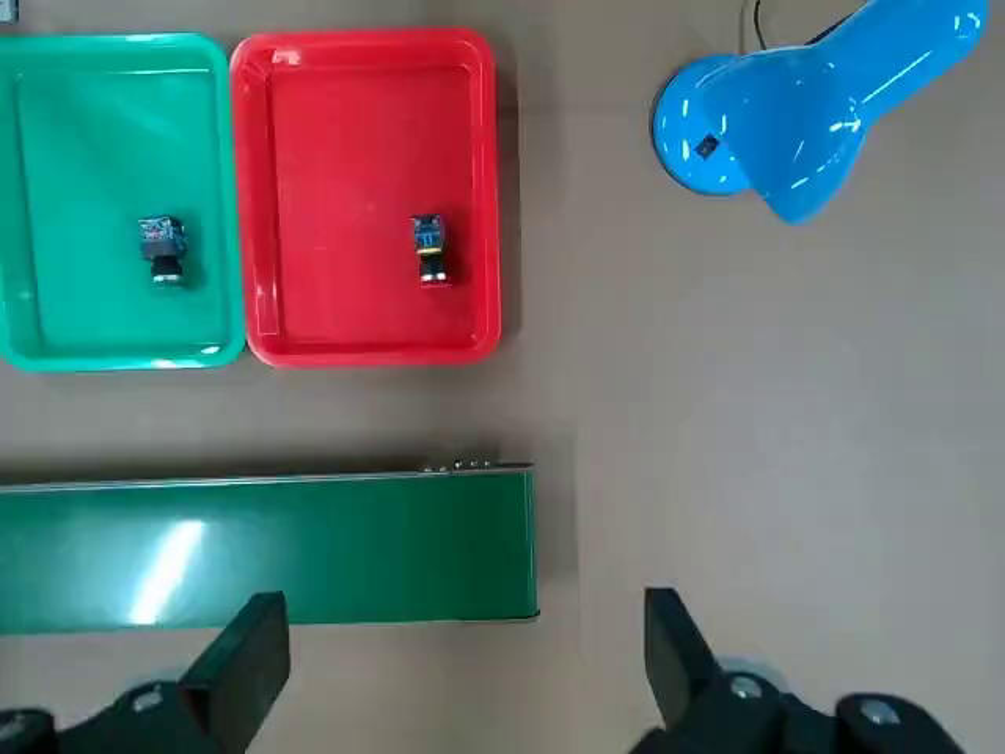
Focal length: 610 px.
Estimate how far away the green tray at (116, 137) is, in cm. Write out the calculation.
True size ≈ 33.0 cm
Opposite edges: (121, 36), (121, 368)
Size in the image = 368 − 36 = 332 px
Depth = focal length × true size / size in the image = 610 × 33.0 / 332 = 60.6 cm
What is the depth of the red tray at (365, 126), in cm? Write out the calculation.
True size ≈ 33.1 cm
Opposite edges: (361, 31), (370, 365)
Size in the image = √((370 − 361)² + (365 − 31)²) = 334 px
Depth = focal length × true size / size in the image = 610 × 33.1 / 334 = 60.5 cm
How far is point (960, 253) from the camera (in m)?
0.64
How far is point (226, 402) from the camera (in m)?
0.66
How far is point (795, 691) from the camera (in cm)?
69.2
